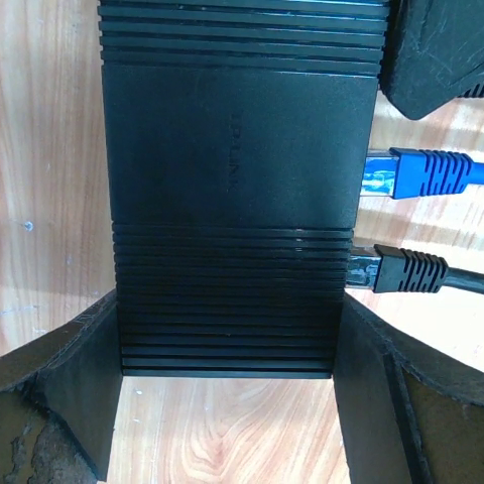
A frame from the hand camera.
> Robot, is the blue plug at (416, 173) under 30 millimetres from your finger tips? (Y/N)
N.
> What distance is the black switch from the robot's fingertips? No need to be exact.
51 millimetres.
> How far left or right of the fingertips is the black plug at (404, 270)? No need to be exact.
53 millimetres to the right.
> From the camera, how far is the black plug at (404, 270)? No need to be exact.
133 millimetres.
